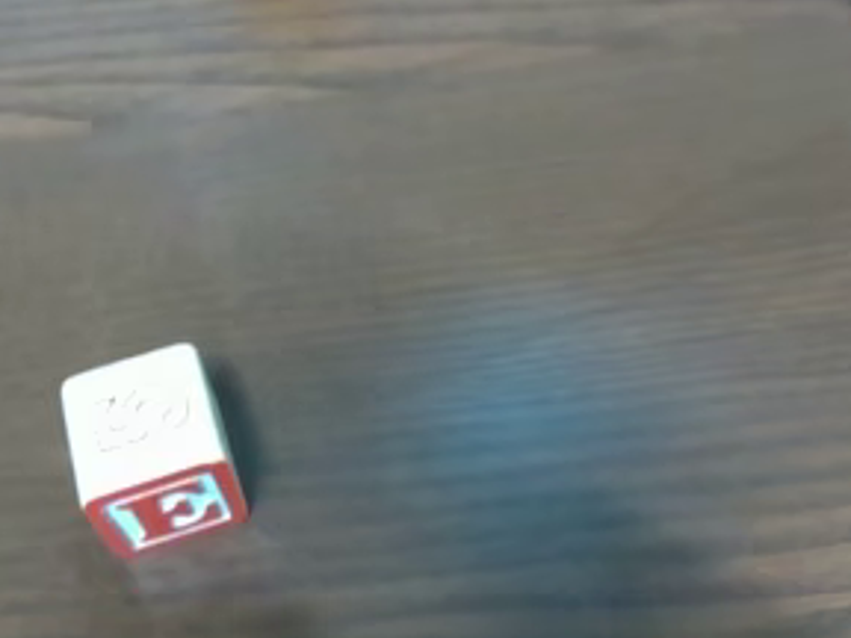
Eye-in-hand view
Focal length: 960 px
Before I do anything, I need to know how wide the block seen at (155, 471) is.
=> Around 3.0 cm across.
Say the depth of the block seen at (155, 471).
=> Around 18.7 cm.
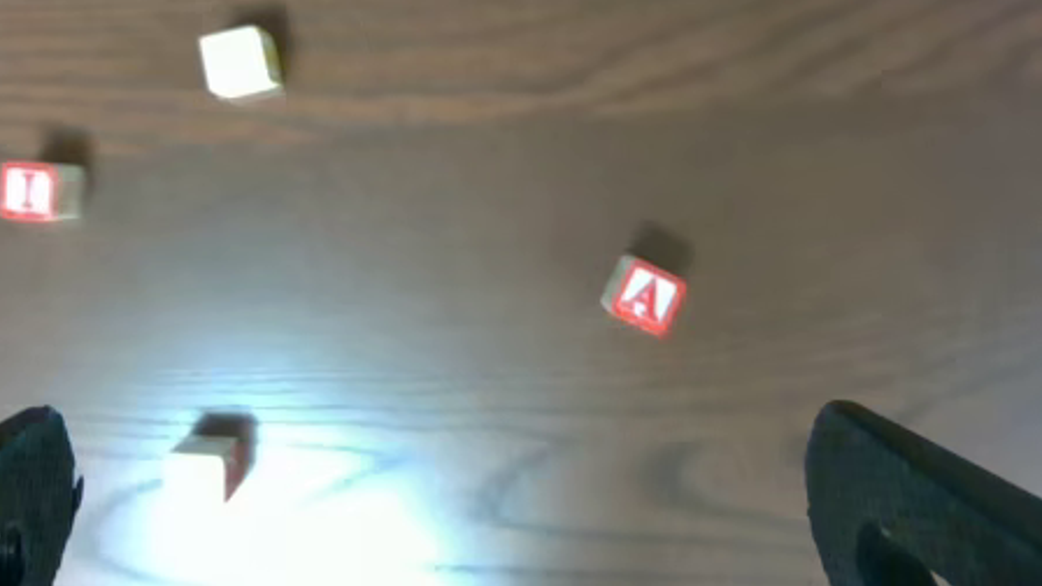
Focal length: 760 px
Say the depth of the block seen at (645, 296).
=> Around 37.9 cm.
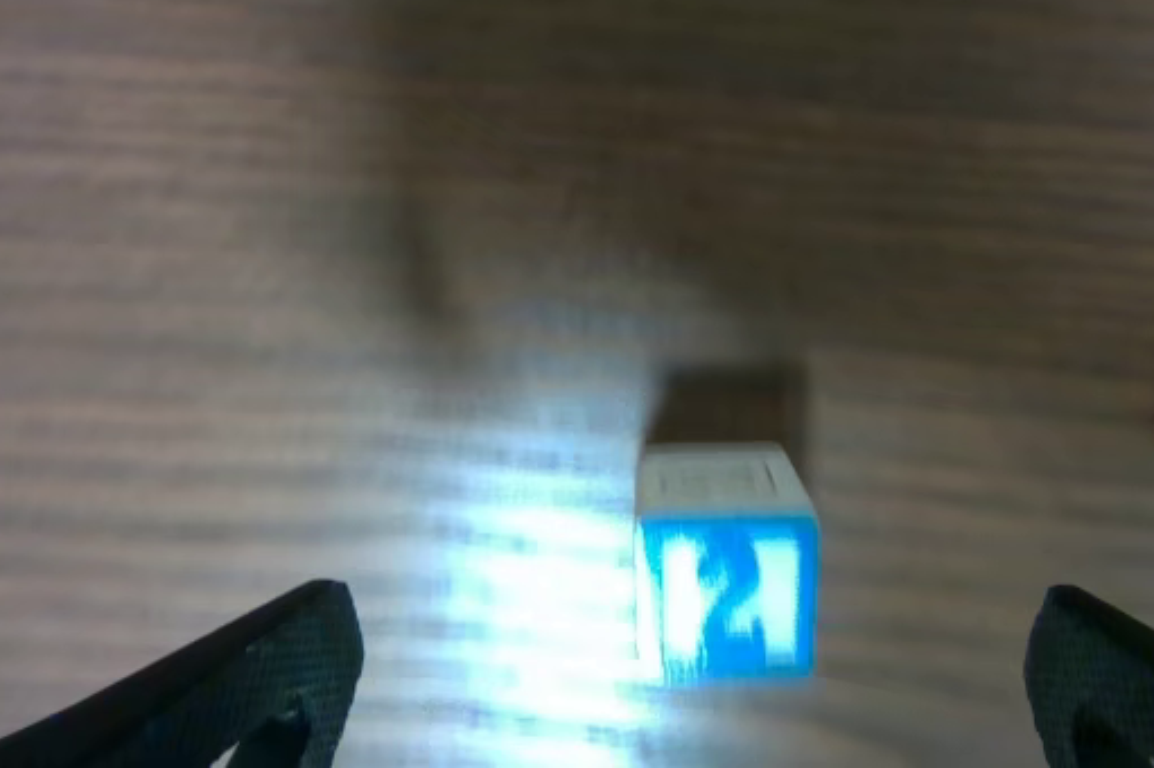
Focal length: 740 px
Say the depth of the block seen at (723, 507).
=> Around 12.0 cm.
